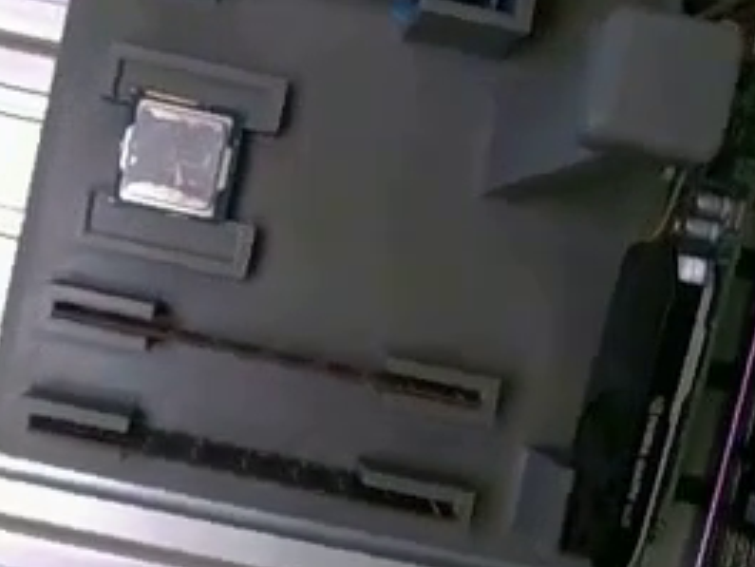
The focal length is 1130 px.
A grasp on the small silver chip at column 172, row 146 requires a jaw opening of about 3.3 cm.
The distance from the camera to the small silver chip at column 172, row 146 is 34.9 cm.
